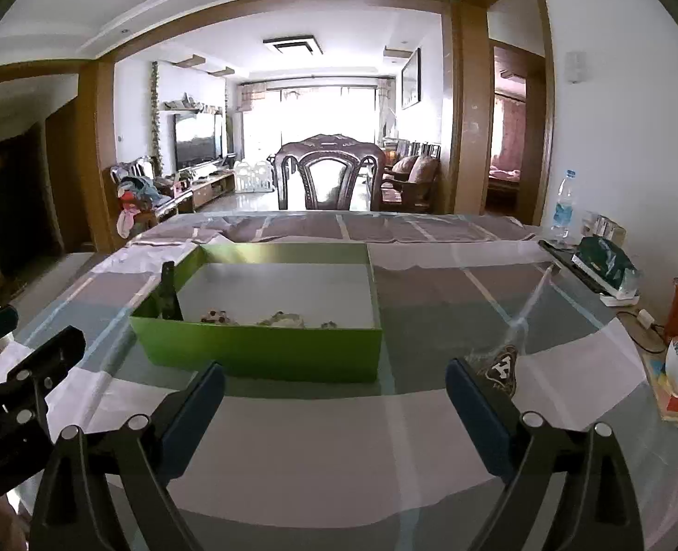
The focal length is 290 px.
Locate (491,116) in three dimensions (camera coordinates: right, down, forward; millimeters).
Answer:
(1220, -1282, 1797)

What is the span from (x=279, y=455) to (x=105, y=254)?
3646 millimetres

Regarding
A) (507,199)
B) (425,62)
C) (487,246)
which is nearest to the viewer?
(487,246)

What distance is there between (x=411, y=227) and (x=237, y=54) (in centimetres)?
466.8

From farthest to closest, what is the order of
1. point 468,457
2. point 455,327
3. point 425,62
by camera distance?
point 425,62, point 455,327, point 468,457

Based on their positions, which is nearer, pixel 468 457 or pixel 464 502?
pixel 464 502

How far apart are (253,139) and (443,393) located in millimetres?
6049

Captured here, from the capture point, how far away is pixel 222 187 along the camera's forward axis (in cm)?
446.9

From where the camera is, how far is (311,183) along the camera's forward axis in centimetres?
112.1

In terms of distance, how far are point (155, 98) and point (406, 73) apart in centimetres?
385.0

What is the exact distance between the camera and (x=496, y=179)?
3.931 m

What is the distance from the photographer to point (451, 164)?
209.0cm

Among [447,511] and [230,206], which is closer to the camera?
[447,511]

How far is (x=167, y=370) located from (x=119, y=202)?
328.0cm

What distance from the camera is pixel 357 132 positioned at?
17.045 ft

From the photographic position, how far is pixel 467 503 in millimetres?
156

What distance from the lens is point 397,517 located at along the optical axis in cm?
15.5

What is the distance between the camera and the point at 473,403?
79mm

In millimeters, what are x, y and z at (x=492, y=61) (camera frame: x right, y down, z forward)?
(1225, -1720, 1555)

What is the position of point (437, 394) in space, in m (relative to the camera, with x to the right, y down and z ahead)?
(0.102, 0.123, 0.266)

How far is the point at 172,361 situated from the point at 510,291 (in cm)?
53.2

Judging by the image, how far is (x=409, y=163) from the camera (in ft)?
10.111
